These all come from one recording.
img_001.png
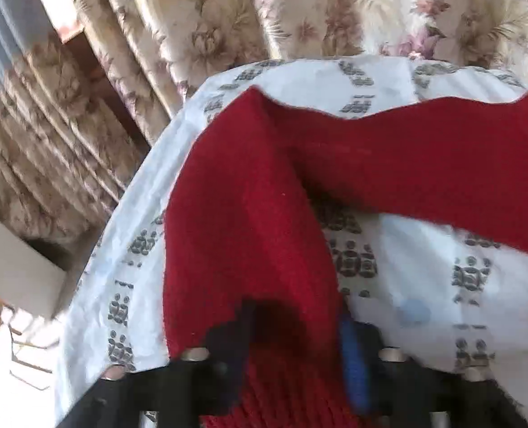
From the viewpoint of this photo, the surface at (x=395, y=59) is 25 centimetres away.
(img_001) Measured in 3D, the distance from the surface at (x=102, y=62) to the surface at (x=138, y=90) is 11 centimetres.
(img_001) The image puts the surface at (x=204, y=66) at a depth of 46 centimetres.
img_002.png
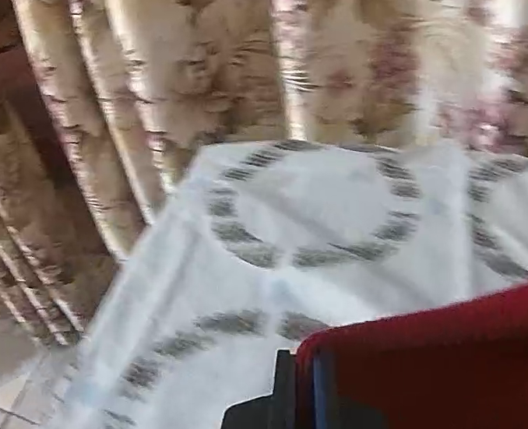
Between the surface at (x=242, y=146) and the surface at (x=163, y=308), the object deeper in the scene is the surface at (x=242, y=146).
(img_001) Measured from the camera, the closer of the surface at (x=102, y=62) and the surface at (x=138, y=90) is the surface at (x=102, y=62).
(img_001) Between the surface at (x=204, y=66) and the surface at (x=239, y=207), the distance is 44 centimetres.
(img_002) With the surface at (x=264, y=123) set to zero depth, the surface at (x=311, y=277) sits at -38 centimetres.
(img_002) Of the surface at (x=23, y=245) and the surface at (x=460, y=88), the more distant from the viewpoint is the surface at (x=23, y=245).
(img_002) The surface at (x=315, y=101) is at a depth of 57 centimetres.
